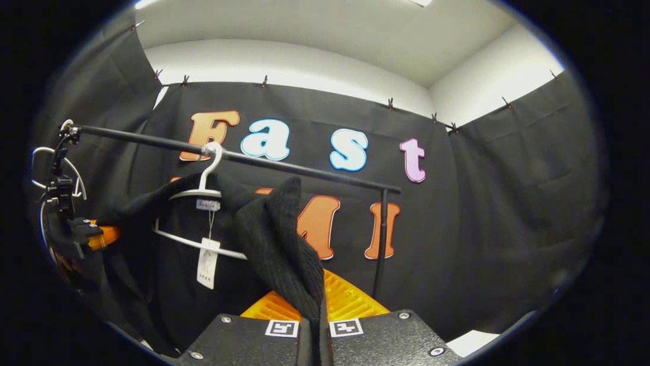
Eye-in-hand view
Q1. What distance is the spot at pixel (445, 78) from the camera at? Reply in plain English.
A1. The camera is 1.85 m from the spot at pixel (445, 78).

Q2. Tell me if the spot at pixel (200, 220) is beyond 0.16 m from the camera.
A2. Yep.

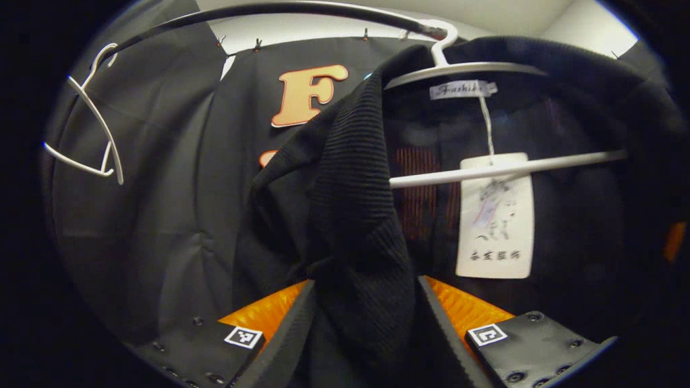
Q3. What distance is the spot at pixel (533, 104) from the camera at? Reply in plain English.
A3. The camera is 0.09 m from the spot at pixel (533, 104).

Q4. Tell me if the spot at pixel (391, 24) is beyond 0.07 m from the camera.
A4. Yep.

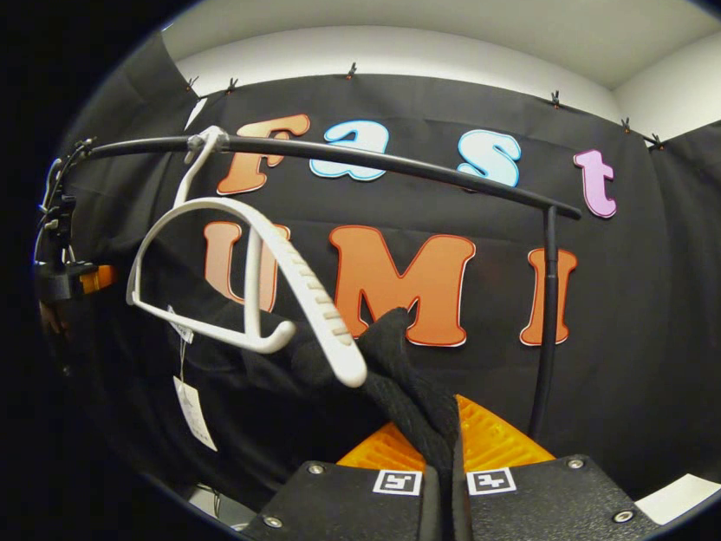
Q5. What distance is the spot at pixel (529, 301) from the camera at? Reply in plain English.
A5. The camera is 0.62 m from the spot at pixel (529, 301).

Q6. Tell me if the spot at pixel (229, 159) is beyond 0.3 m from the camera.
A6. Yep.

